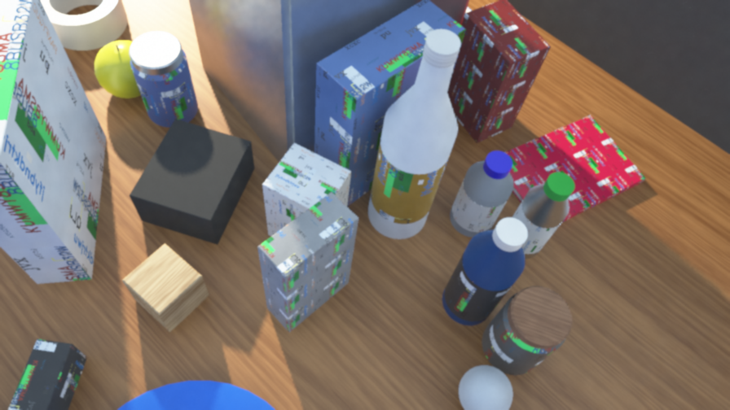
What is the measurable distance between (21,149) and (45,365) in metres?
0.22

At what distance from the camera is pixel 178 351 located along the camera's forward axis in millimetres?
661

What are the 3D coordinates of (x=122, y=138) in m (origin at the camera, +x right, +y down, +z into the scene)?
(-0.322, -0.088, 0.795)

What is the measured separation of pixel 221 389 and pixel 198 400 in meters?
0.03

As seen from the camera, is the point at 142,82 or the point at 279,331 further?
the point at 142,82

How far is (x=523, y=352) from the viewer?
608 millimetres

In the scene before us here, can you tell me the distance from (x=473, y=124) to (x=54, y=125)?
51.6cm

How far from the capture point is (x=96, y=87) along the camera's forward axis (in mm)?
834

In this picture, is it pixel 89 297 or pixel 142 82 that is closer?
pixel 89 297

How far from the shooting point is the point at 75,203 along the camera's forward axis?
25.81 inches

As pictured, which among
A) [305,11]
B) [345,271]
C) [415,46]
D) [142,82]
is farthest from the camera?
[142,82]

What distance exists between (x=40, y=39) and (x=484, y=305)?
0.53 m

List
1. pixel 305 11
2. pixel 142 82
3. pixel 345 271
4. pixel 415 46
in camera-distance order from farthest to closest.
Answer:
pixel 142 82, pixel 345 271, pixel 415 46, pixel 305 11

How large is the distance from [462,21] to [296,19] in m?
0.29

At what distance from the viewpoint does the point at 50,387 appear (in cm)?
58.4

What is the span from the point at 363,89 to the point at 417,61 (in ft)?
0.23

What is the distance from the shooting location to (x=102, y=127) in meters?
0.80

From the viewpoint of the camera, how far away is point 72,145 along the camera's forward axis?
0.66 m

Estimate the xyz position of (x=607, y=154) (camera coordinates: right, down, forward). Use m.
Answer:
(0.339, -0.071, 0.838)

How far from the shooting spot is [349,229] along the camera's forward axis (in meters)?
0.58

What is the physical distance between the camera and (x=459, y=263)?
642mm

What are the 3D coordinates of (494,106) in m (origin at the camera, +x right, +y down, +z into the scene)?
(0.168, -0.128, 0.774)

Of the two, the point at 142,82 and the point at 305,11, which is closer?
the point at 305,11
